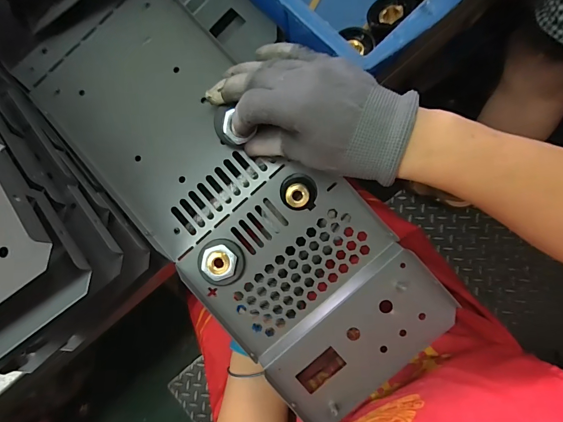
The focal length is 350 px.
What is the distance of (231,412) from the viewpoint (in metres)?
0.32

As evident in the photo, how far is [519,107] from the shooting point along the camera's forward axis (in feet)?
2.09

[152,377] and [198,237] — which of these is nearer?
[198,237]

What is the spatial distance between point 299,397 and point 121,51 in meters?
0.33

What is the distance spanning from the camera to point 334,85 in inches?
9.02

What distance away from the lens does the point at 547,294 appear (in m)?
1.03

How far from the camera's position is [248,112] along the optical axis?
0.24 meters

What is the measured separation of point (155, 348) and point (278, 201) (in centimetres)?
98.0

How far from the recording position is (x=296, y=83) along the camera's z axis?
9.10 inches

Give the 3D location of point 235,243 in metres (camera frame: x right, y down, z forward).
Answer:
(-0.039, 0.027, 0.292)

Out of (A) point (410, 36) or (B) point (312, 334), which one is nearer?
(A) point (410, 36)

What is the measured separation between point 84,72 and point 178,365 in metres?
1.01

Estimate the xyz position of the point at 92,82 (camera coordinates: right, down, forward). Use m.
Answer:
(-0.169, -0.115, 0.309)

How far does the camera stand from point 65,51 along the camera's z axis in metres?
0.31

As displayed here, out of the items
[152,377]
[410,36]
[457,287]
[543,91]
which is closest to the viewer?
[410,36]

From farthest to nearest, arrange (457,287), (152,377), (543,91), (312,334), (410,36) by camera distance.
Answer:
(152,377) → (543,91) → (457,287) → (312,334) → (410,36)

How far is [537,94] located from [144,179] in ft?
2.06

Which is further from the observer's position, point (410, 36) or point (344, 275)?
point (344, 275)

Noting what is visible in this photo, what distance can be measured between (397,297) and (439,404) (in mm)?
78

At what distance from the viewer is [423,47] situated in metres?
0.39

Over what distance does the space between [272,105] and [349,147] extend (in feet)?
0.19

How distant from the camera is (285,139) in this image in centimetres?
26.6

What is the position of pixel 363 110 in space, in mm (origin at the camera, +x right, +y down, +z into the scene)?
(51, -63, 232)
